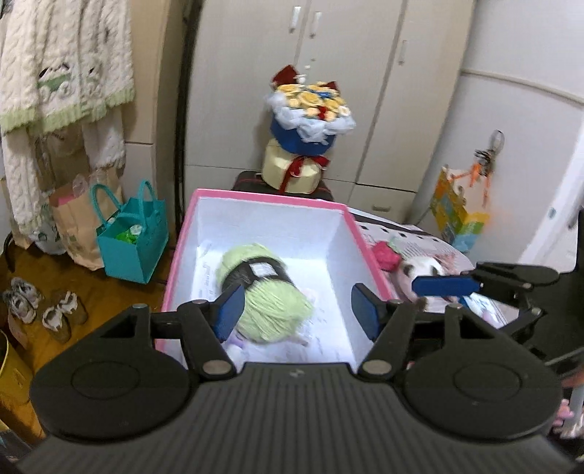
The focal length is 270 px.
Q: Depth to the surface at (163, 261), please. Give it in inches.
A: 45.6 inches.
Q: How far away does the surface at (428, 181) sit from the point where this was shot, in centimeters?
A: 115.1 centimeters.
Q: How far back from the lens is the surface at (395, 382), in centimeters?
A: 5.3 centimeters.
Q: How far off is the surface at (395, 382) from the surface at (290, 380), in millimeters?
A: 25 millimeters.
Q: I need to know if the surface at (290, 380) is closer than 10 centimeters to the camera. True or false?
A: True.
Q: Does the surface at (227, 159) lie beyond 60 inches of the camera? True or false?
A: False.
